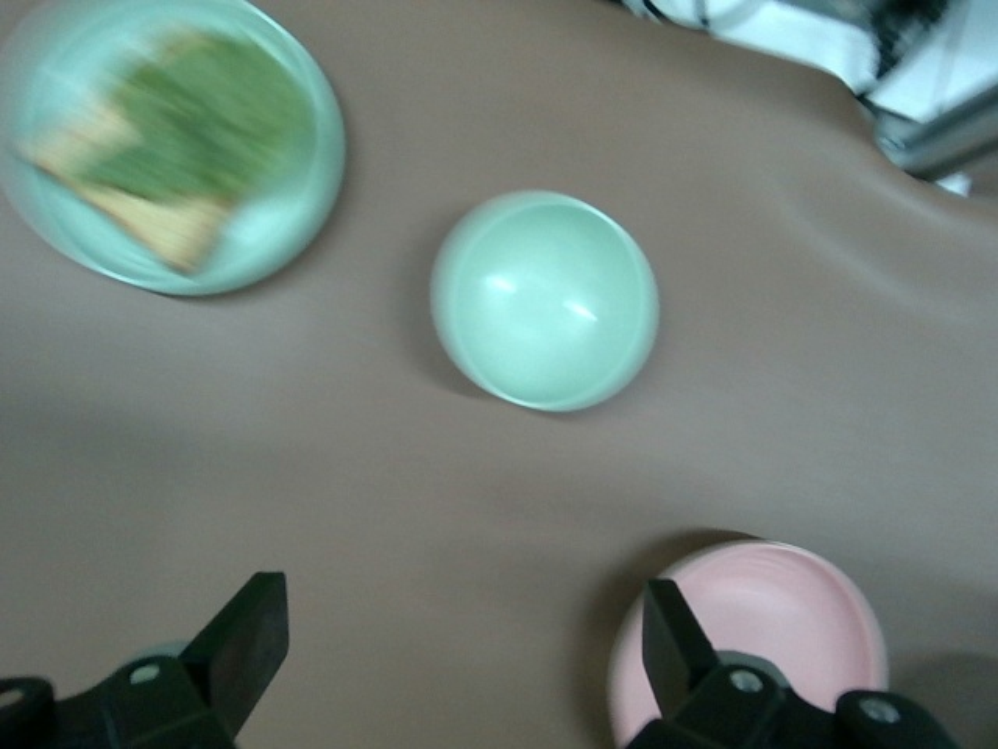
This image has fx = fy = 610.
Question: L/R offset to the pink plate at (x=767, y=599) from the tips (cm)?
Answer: right: 19.8 cm

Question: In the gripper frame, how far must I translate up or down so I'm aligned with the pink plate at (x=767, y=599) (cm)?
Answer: down: 11.6 cm

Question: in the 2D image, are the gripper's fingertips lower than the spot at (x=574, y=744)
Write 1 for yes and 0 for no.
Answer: 0

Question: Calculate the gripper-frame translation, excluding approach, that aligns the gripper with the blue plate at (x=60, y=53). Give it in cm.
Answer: left: 27.5 cm / up: 25.2 cm

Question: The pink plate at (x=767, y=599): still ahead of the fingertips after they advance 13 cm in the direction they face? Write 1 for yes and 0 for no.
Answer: 1

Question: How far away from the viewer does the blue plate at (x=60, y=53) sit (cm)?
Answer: about 38.6 cm

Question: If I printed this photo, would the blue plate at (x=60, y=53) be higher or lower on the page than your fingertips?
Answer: higher

